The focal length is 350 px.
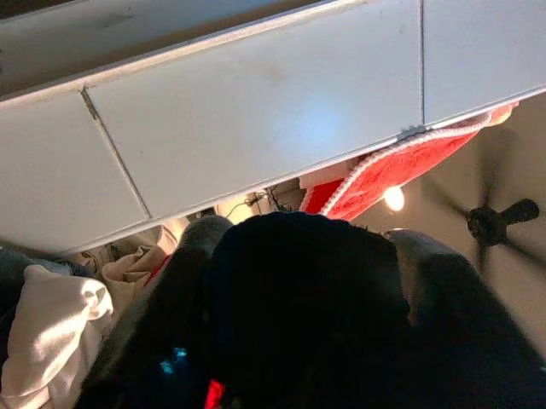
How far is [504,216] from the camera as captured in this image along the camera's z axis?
695 mm

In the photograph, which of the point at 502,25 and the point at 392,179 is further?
the point at 392,179

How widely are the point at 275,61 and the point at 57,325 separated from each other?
226 millimetres

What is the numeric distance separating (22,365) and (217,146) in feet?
0.61

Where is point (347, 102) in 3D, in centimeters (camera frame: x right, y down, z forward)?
(5.7, -8.1, 27.3)

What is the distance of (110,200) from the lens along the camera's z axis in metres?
0.26

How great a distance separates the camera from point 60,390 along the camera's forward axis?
0.22 metres

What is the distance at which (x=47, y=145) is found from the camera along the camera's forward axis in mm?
227

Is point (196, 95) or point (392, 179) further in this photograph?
point (392, 179)

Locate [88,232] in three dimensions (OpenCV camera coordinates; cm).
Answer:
(-14.7, 2.1, 26.9)

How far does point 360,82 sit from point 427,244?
0.21 metres

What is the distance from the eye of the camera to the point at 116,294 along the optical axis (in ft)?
1.03

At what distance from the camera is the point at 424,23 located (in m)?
0.26

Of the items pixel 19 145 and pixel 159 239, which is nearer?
pixel 19 145

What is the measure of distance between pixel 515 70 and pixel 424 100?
88 mm

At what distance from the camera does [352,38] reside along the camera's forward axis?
0.25m

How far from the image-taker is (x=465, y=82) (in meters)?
0.29

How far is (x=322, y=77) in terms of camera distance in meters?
0.26

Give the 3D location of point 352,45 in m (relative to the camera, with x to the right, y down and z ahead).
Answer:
(0.057, -0.117, 0.252)

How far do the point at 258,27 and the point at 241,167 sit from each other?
0.10m
